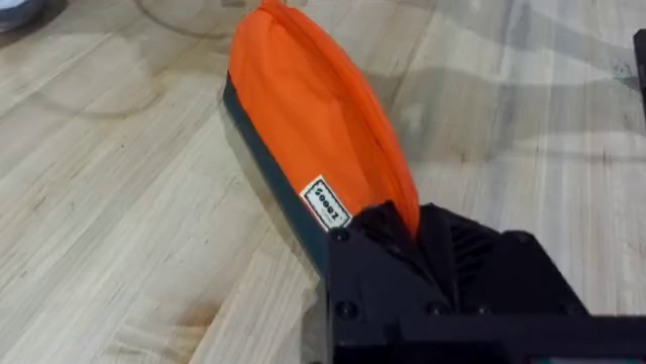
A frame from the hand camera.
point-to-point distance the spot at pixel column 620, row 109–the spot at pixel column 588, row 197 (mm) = 144
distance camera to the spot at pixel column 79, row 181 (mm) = 260
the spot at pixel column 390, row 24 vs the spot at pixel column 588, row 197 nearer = spot at pixel column 588, row 197
